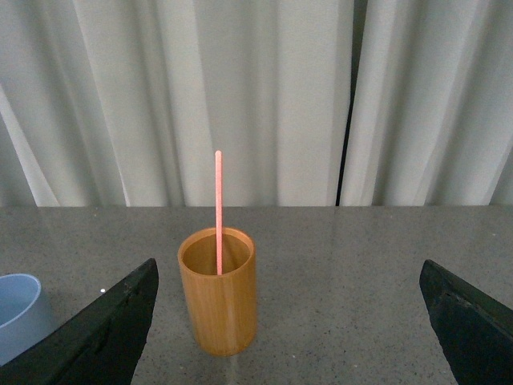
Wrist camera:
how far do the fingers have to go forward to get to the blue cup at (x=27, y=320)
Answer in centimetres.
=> Estimated 12.6 cm.
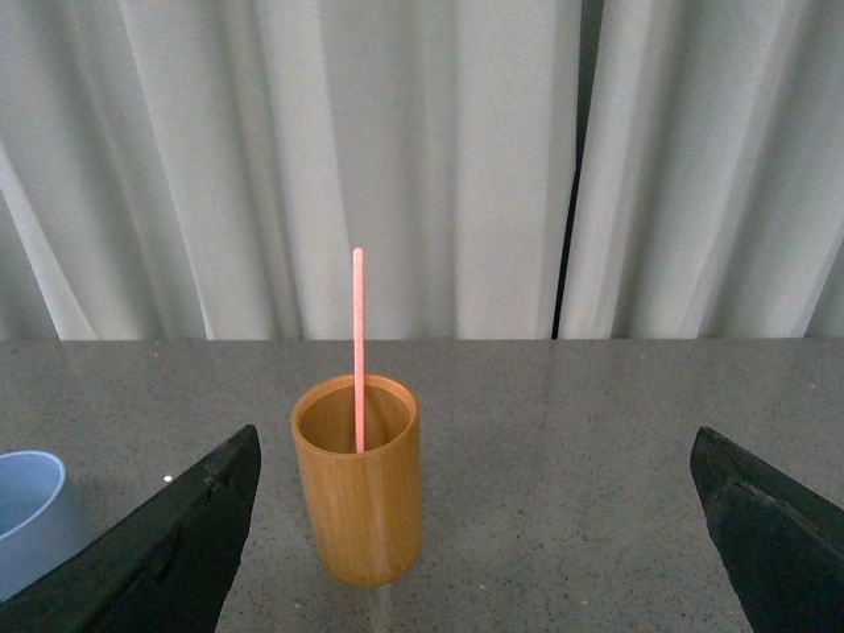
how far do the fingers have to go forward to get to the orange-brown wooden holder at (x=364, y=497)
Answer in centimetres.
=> Estimated 14.6 cm.
